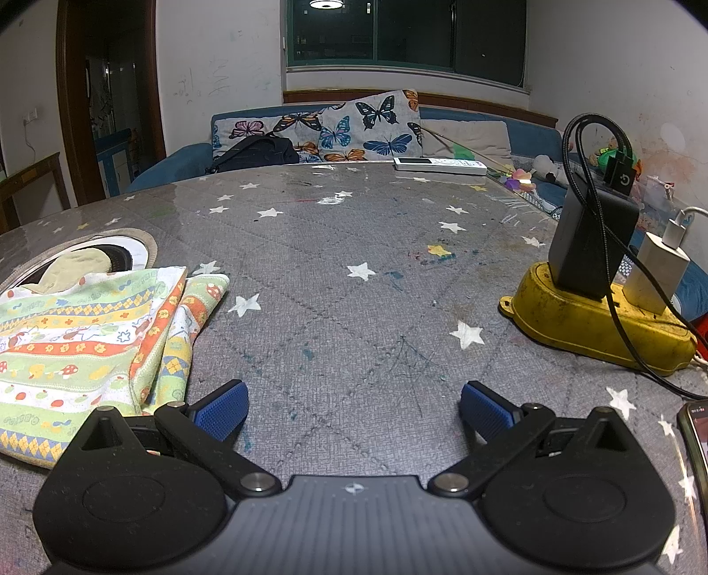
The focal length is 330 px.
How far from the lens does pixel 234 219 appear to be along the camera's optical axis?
319 mm

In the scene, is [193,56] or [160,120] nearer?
[193,56]

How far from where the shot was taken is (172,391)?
0.136m

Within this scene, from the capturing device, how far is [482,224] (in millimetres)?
308

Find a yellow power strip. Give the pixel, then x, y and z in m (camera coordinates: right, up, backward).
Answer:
[593, 323], at (0.136, -0.008, -0.151)

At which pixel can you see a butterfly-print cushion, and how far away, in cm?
[354, 128], 148.6 cm

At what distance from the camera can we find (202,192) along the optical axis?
0.408m

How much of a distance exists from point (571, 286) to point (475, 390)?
9.8cm

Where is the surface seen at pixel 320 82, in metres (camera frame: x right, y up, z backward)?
(-0.190, 1.253, -1.512)

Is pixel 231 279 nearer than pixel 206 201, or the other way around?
pixel 231 279

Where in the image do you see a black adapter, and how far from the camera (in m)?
[589, 239], 0.139 m

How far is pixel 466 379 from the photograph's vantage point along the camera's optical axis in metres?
0.155

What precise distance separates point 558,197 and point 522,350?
150.1 centimetres

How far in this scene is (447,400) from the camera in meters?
0.146

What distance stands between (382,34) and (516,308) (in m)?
2.657

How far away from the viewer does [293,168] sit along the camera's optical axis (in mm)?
473

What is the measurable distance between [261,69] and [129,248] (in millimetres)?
1761

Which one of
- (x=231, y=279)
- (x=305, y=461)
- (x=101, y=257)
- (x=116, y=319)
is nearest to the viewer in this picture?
(x=305, y=461)

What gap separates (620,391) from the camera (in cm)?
14.0

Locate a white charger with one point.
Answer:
[661, 259]

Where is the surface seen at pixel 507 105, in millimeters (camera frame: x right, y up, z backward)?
(973, 1298, -1640)
